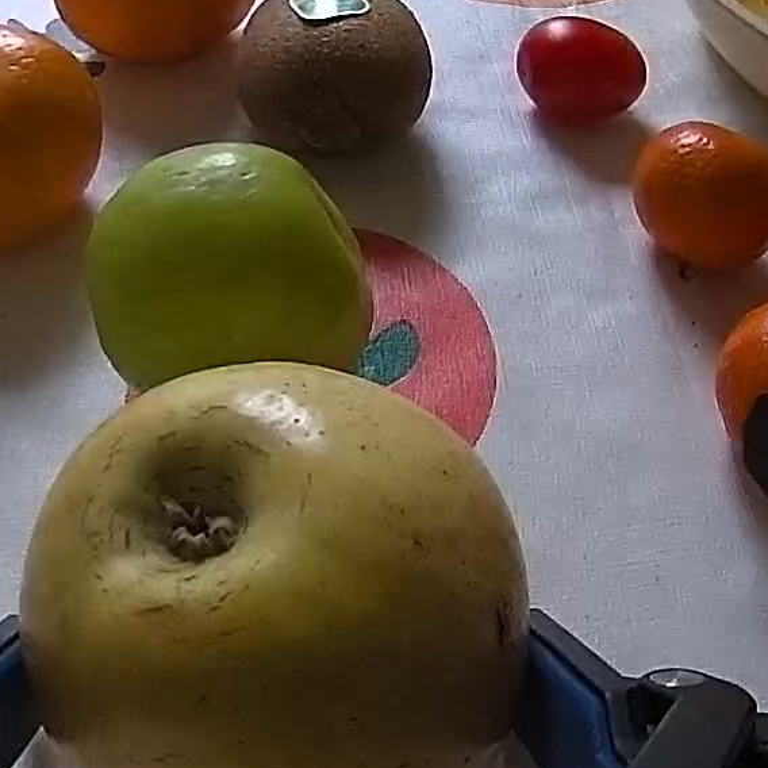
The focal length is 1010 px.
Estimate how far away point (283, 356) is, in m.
0.175
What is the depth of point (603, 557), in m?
0.176
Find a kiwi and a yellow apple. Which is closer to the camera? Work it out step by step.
Kiwi: pixel (333, 75), depth ≈ 22.8 cm
Yellow apple: pixel (273, 575), depth ≈ 10.6 cm
Compare the depths: 10.6 < 22.8
Closer: yellow apple
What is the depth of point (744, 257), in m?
0.209
